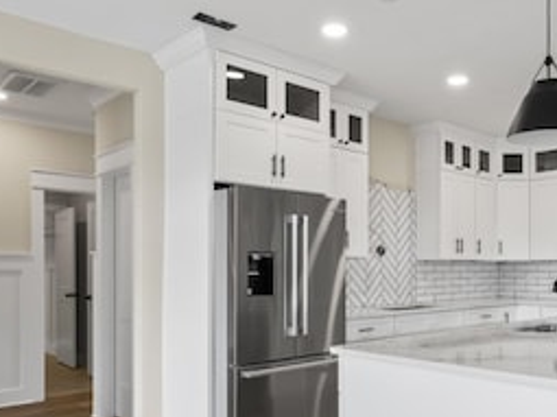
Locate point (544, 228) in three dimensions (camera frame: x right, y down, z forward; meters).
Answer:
(2.61, 0.18, 5.54)

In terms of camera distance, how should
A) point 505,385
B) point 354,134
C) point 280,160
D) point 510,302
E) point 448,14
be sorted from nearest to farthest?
1. point 505,385
2. point 448,14
3. point 280,160
4. point 354,134
5. point 510,302

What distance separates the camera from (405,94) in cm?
477

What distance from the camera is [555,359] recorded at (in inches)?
76.1

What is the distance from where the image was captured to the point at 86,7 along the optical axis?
365cm

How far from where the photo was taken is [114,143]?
4919 mm

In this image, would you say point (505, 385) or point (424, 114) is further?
point (424, 114)

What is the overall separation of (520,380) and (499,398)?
0.47 ft

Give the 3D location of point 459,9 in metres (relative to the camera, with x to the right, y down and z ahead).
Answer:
(0.98, -1.05, 3.21)

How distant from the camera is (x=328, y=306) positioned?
395 cm

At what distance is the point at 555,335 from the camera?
260cm

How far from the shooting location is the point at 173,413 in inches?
156

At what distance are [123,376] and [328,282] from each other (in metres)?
1.95

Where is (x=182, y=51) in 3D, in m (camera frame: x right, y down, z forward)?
(-0.53, -0.94, 4.01)

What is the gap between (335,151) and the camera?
15.4 feet

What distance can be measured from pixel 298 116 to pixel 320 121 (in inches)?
7.1

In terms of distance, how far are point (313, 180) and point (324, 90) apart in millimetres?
631

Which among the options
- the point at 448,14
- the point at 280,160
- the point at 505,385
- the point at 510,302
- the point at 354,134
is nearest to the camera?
the point at 505,385

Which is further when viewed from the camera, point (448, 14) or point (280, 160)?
point (280, 160)

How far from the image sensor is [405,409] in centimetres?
217

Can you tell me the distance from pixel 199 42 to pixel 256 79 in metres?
0.39

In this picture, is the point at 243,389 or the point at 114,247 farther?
the point at 114,247

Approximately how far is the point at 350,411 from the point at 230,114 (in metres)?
2.06
